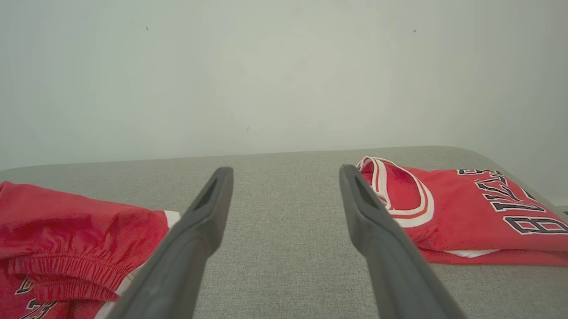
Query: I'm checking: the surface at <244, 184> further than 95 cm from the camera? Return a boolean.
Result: false
